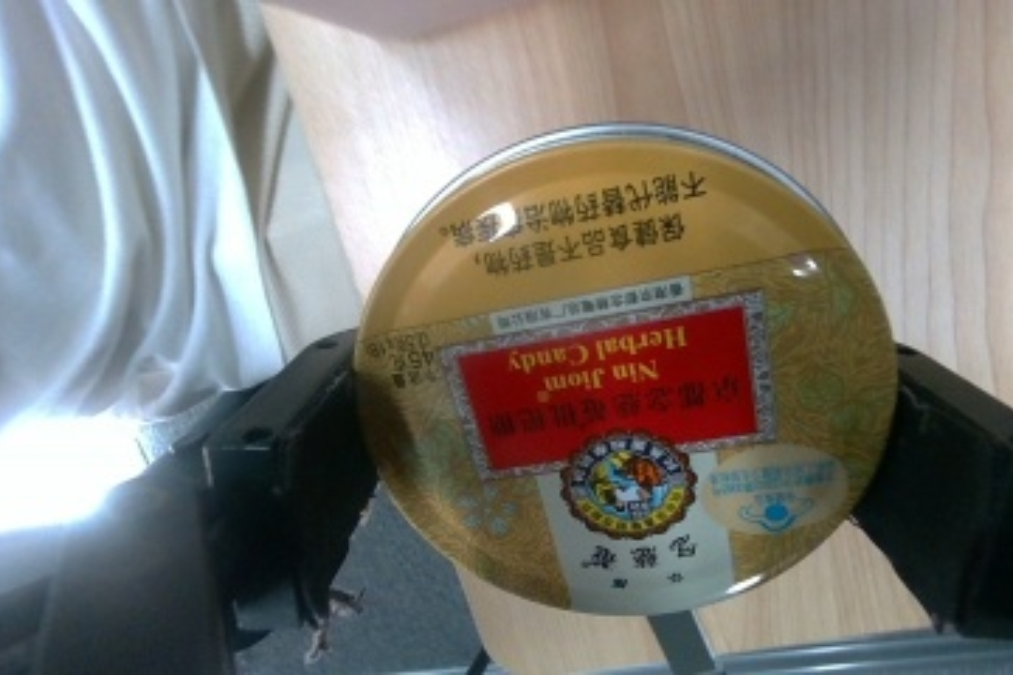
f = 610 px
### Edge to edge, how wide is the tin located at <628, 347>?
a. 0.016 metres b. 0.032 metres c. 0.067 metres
c.

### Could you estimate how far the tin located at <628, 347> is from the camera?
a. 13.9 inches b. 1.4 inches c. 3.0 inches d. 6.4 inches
c.

